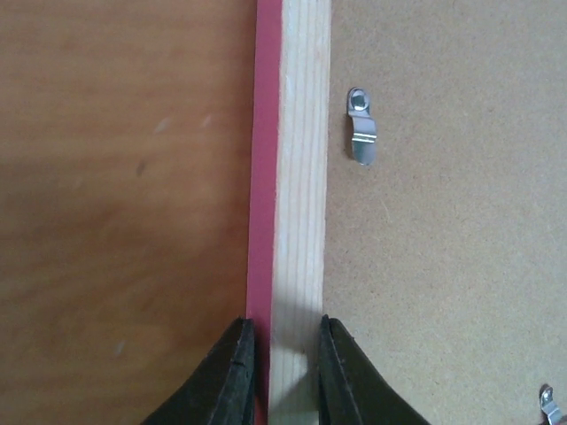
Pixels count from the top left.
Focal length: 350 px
The extra depth of the surface at 424,82 over the pale wood rail at 297,177 is 40 mm.
Comparing the surface at 524,113 and the surface at 189,277, the smaller distance from the camera belongs to the surface at 189,277.
The estimated depth of the surface at 206,361 from the camera is 67 mm.
